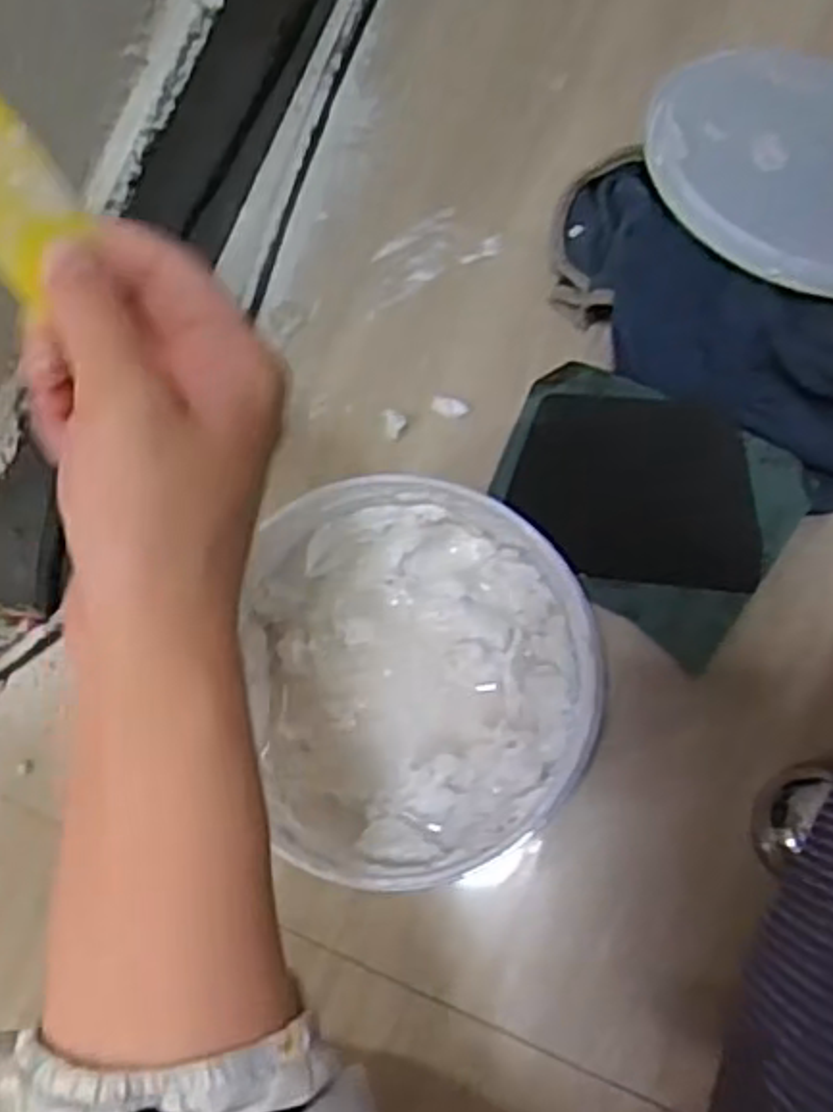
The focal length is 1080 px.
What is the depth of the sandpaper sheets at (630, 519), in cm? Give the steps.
Edge pixels: (518, 415), (765, 577)
Real size ~ 13.7 cm
Size in pixels = sqrt((765 - 518)**2 + (577 - 415)**2) = 295 px
Distance = focal length * real size / size in pixels = 1080 * 13.7 / 295 = 50.2 cm
